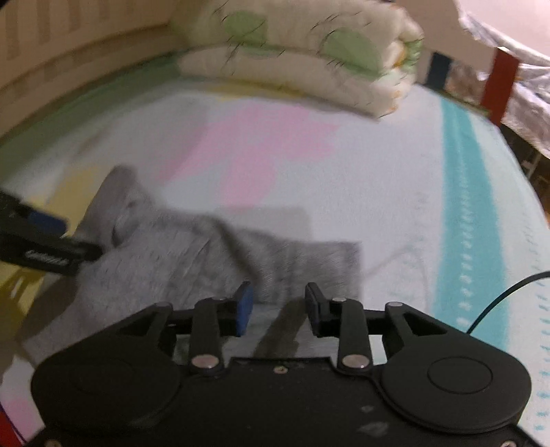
Query: Estimate the distance between the camera and pixel (481,116). [millimeters] Write numbers in words.
Result: Six hundred forty-eight millimetres.
Query: Please estimate how far pixel (481,116) lies from pixel (122,386). [millimeters] Write numbers in words.
Result: One thousand sixty-eight millimetres.
Query: How far apart are pixel (381,420) and pixel (272,69) in real space, point to point in millimeters? Write numbers in words.
Result: Six hundred thirty-one millimetres.
